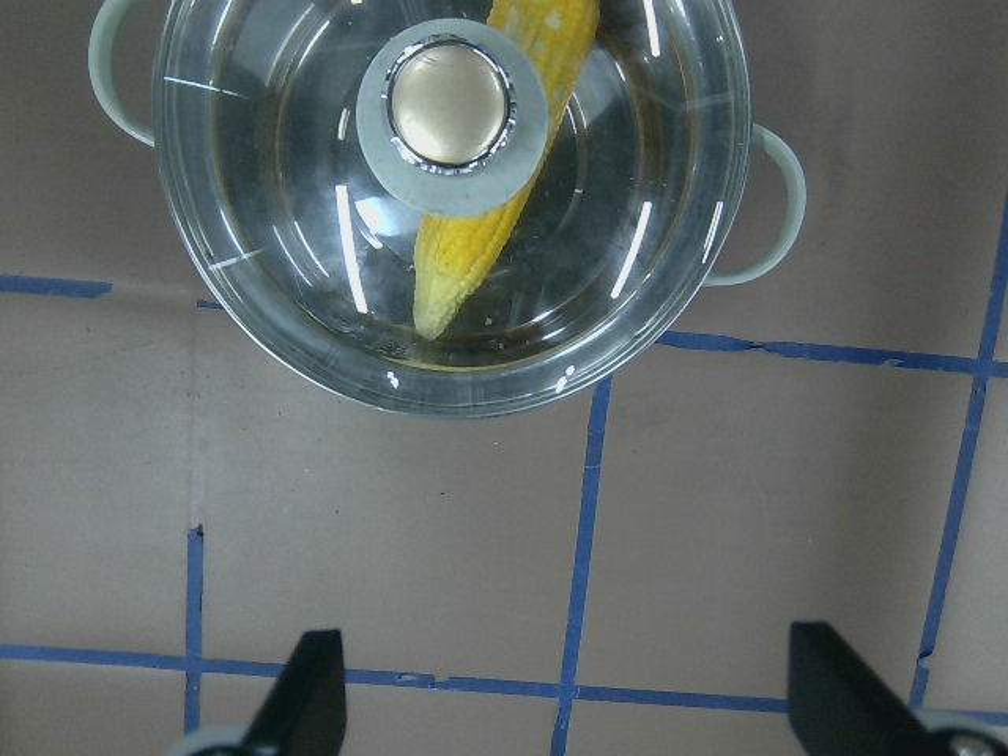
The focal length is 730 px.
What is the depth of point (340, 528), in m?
0.463
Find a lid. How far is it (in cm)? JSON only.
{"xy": [452, 205], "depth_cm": 26.9}
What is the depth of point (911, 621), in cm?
48.2
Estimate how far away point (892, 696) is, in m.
0.115
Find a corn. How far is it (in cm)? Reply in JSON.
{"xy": [457, 255], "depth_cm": 35.0}
